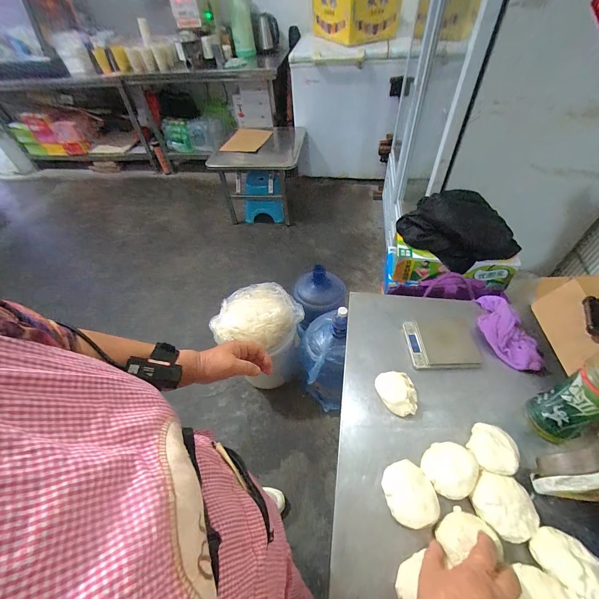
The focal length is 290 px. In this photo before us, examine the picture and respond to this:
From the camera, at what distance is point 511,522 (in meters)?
0.384

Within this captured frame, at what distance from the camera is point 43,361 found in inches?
8.03

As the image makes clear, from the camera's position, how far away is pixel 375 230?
216.2 centimetres

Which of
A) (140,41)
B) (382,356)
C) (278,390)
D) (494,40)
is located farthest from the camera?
(140,41)

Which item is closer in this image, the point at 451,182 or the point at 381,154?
the point at 451,182

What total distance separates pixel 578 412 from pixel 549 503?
138 millimetres

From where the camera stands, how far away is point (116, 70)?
2.094 m

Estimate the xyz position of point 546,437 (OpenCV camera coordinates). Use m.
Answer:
(0.394, 0.221, 0.468)

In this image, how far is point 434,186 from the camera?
38.62 inches

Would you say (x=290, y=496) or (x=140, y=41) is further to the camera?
(x=140, y=41)

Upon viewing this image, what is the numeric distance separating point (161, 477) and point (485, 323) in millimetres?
618

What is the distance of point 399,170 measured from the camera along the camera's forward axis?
1.756 metres

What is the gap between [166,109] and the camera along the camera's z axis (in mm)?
2314

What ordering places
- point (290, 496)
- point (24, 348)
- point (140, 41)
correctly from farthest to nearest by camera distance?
point (140, 41) → point (290, 496) → point (24, 348)

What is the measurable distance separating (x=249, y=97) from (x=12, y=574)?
9.127ft

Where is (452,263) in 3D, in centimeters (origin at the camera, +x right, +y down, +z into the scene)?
(46.9, -11.1, 89.8)

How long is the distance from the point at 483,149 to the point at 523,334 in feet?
2.071

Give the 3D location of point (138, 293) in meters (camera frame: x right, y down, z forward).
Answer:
(-1.081, -0.038, 1.968)

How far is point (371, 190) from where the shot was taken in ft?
8.294

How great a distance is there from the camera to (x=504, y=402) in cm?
50.7

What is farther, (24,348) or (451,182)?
(451,182)

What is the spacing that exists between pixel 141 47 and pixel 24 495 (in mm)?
2683

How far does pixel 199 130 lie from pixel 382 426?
8.647ft
